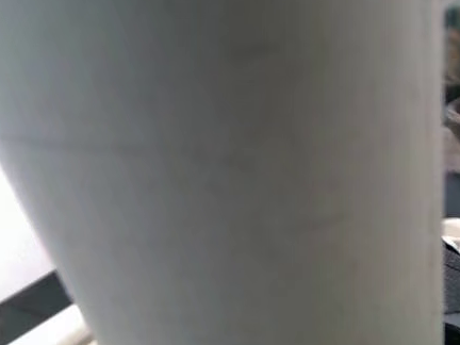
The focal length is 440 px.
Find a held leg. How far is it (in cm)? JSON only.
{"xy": [224, 135], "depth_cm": 4.7}
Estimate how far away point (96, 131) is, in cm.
4.7
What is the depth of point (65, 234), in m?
0.06
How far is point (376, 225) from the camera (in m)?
0.05
